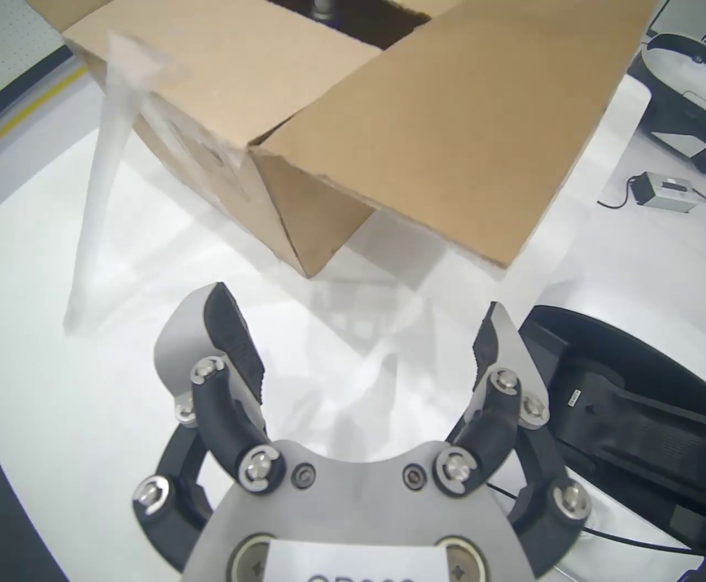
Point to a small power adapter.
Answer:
[668,190]

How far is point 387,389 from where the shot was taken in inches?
9.36

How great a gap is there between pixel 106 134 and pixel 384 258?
0.239 metres

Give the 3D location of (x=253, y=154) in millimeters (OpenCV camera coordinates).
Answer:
(-51, -66, 124)

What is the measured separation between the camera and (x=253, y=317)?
262 mm

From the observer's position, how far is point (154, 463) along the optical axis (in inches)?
8.52

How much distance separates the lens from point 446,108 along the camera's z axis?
118 millimetres

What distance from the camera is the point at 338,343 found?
25.2cm

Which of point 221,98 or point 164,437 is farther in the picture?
point 164,437

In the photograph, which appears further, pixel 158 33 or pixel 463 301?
pixel 463 301

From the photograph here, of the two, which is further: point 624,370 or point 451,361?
point 624,370

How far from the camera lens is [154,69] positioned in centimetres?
14.1

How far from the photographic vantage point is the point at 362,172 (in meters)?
0.107

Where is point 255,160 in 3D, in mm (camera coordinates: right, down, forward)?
(-51, -65, 127)

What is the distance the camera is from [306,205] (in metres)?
0.183

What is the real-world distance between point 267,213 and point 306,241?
0.151ft

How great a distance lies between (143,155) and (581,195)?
0.568 meters

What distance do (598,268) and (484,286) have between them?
0.993 metres
